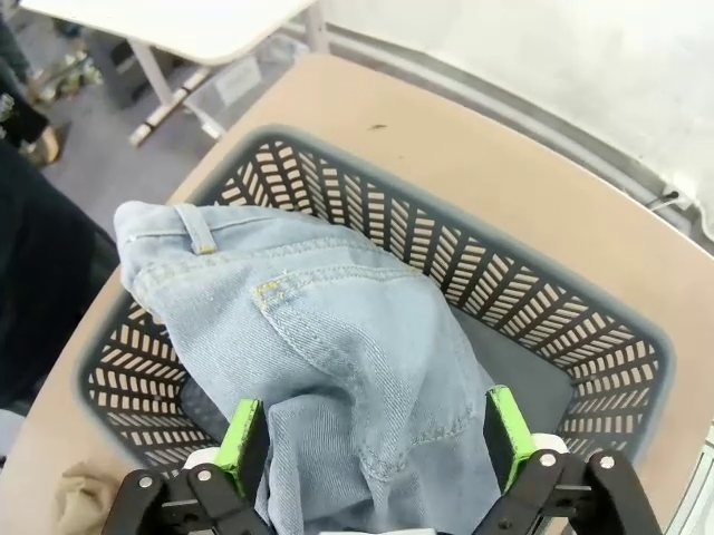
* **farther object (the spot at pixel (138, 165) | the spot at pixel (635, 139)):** The spot at pixel (138, 165).
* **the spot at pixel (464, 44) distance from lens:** 4.6 feet.
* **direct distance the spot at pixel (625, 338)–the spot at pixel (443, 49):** 5.3 feet.
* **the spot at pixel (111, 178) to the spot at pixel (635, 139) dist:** 7.1 feet.
